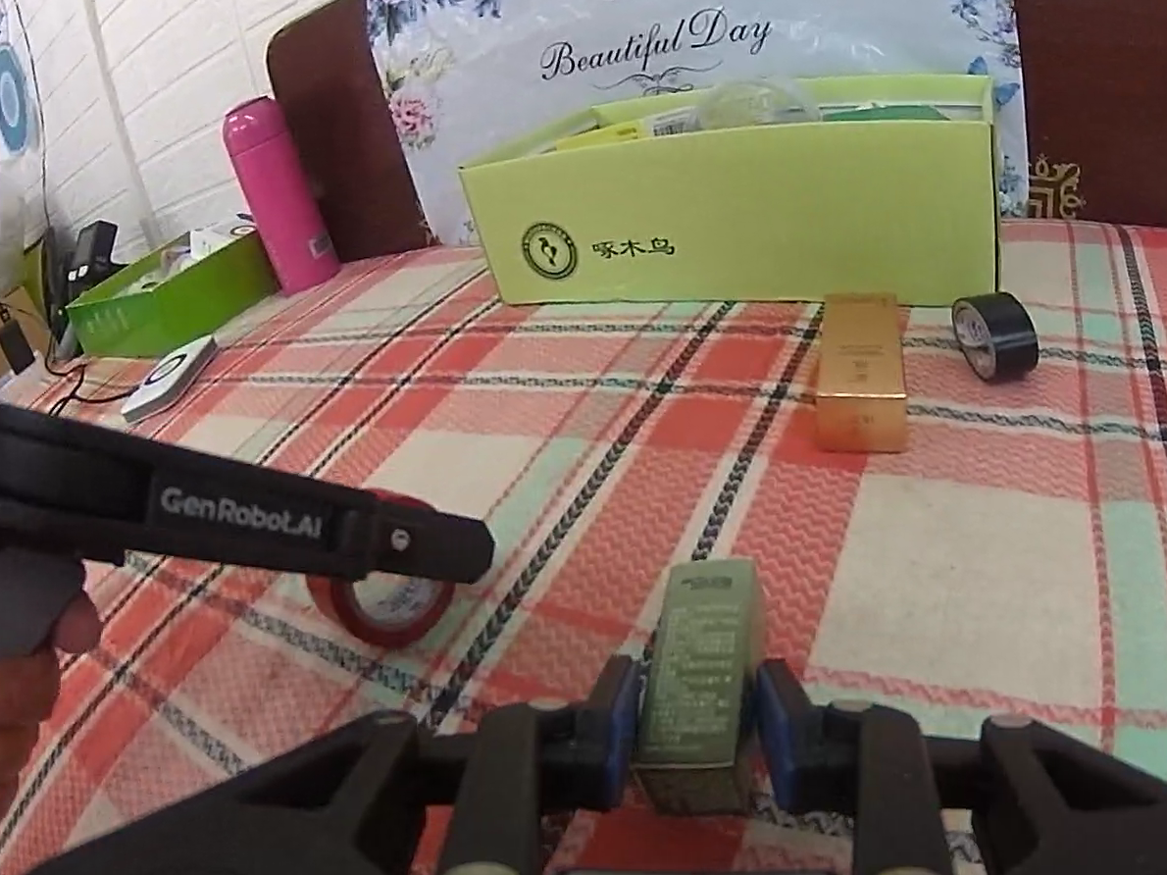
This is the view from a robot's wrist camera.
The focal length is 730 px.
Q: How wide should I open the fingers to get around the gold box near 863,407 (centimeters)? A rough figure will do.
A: 3 cm.
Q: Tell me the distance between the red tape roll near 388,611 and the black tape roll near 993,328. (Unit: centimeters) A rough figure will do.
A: 23 cm.
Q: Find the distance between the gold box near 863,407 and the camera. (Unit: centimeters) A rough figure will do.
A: 24 cm.
